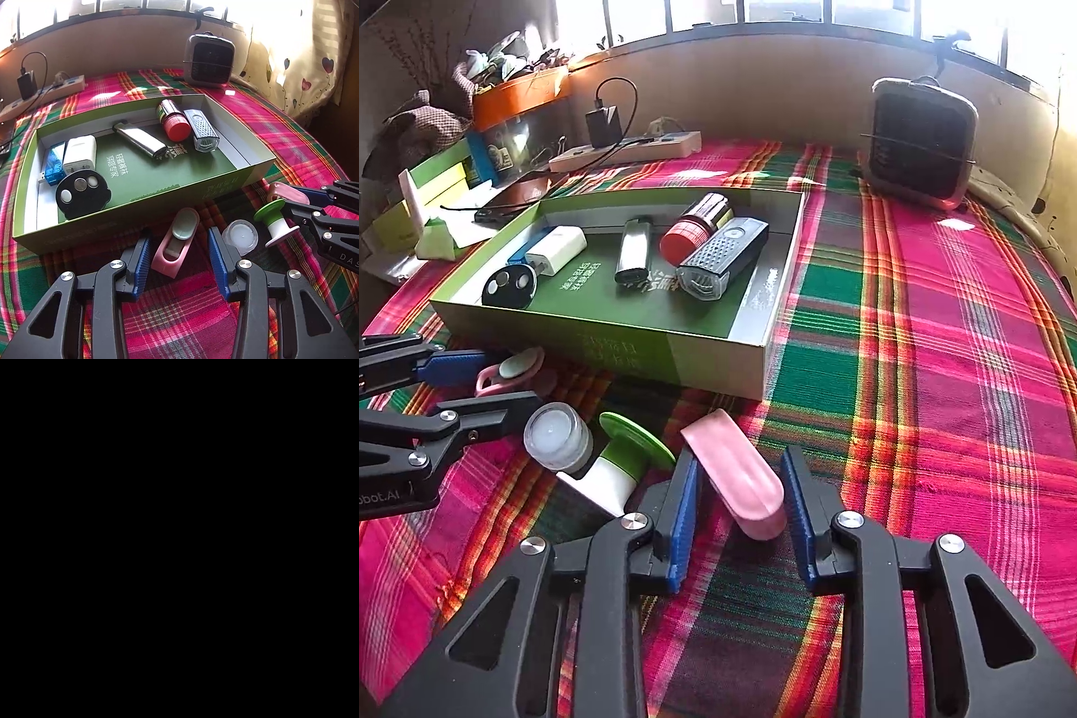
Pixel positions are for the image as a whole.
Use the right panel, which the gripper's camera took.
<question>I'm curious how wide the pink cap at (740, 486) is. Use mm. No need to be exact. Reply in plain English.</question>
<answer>19 millimeters, roughly.</answer>
